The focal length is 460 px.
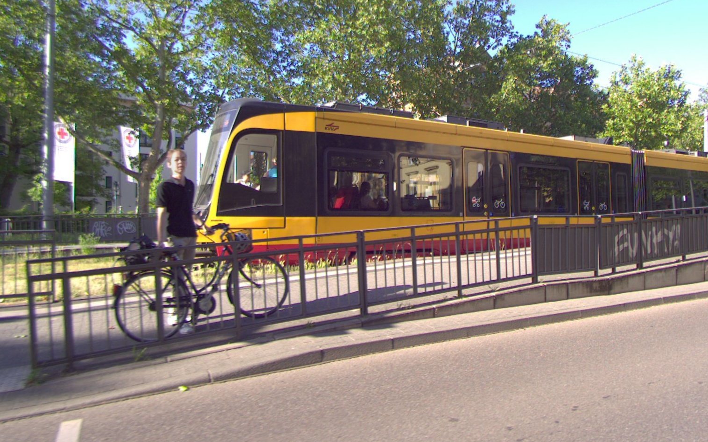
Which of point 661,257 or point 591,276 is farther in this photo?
point 661,257

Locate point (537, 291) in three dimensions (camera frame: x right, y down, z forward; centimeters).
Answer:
(264, 97, 646)

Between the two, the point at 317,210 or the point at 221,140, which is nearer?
the point at 317,210

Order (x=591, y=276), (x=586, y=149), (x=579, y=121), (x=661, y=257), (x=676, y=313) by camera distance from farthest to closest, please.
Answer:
(x=579, y=121)
(x=586, y=149)
(x=661, y=257)
(x=591, y=276)
(x=676, y=313)

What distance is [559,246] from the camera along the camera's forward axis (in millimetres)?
6888

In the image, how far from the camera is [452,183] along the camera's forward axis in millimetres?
10647

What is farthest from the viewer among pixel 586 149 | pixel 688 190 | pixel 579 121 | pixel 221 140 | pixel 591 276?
pixel 579 121

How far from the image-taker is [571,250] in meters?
7.01

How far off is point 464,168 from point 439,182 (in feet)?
11.5

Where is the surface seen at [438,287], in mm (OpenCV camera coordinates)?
(1079, 817, 5839)

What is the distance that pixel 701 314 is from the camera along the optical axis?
20.2 ft

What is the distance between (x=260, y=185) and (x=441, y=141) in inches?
169

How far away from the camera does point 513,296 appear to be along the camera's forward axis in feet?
20.5

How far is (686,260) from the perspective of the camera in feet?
27.4

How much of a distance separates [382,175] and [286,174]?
2.11 meters

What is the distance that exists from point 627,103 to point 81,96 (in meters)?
30.5

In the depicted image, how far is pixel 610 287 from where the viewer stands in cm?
726

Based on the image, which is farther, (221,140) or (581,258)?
(221,140)

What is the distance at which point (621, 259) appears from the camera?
7626 mm

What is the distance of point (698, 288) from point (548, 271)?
315 centimetres

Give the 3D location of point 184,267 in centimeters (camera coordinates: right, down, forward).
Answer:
(-161, 42, 454)

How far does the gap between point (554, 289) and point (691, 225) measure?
4226mm

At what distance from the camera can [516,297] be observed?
628cm
